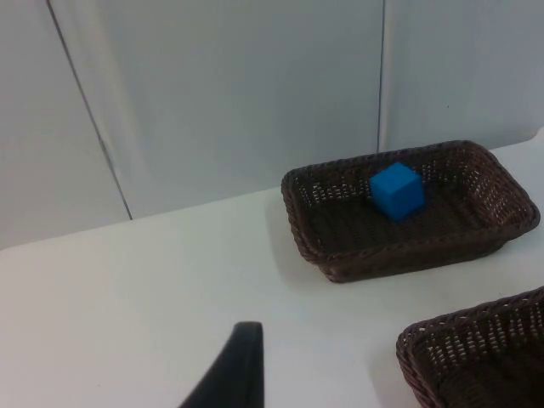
**How wide is the blue cube near (396,189), so I know how far to open the claw, in inches? Number only.**
2.8

**Where along the depth axis is the blue cube near (396,189), counting from the camera, in inches? Number only.**
26.8

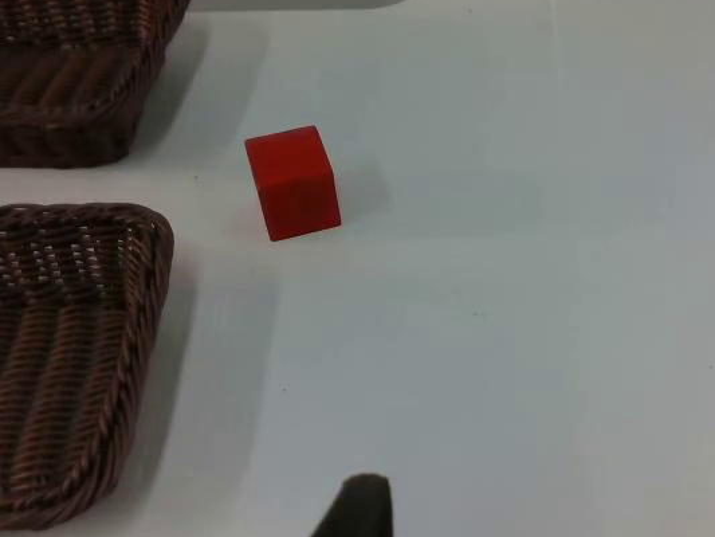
**How wide is the red cube near (291,183), so I know how far to open the claw, in inches? Number only.**
1.9

**Where along the depth axis is the red cube near (291,183), counting from the camera, in inches? Number only.**
20.1

